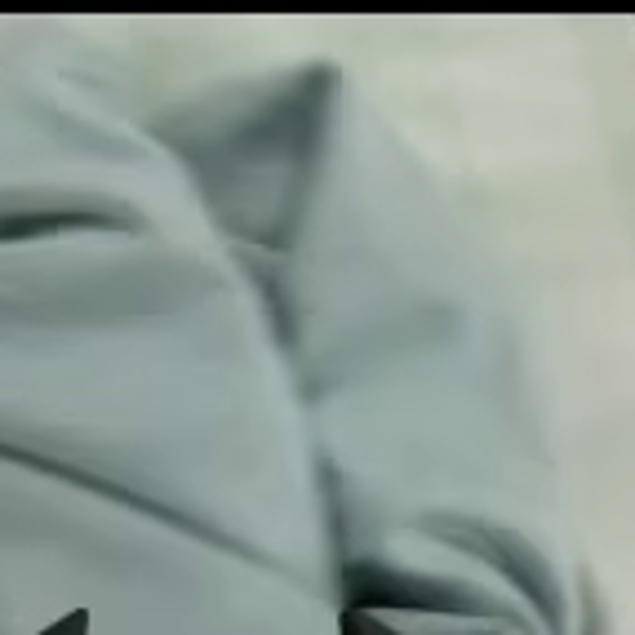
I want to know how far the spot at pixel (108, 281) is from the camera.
29 cm.

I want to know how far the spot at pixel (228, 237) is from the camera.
31 cm.

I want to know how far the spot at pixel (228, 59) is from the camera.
32 cm.

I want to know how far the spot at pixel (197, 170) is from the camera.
31 cm.

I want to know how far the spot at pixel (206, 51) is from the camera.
32 cm.

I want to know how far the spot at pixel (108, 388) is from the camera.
29 cm.

